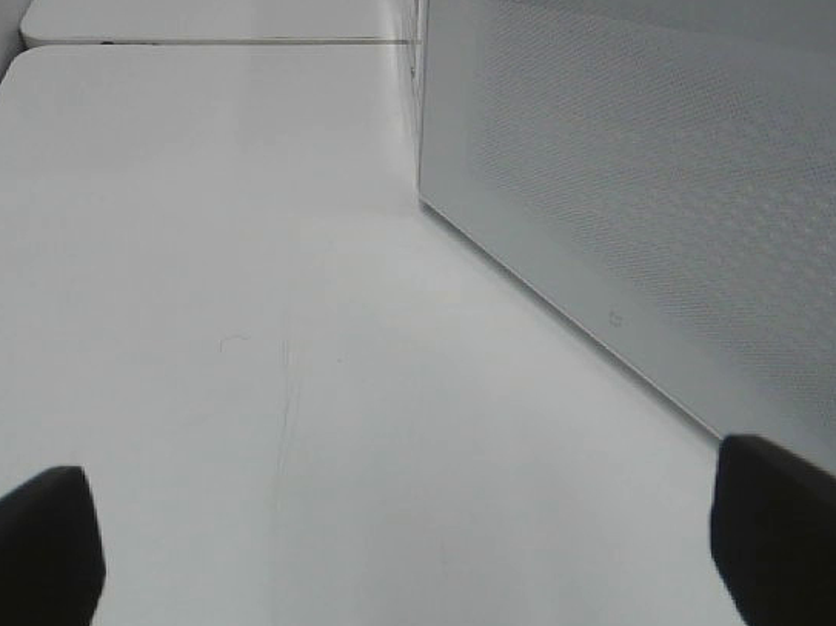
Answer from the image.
Operator: How far forward, along the gripper's axis, is the microwave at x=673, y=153 from the tips of the jaws (millimeters)? No need to be exact.
Robot: 259 mm
Operator: How far above or below the gripper's pointing line does the microwave sit in the in-hand camera (millimeters)? No need to be exact.
Robot: 18 mm up
Operator: Am I to the right of the microwave, meaning I should slide left?
Robot: no
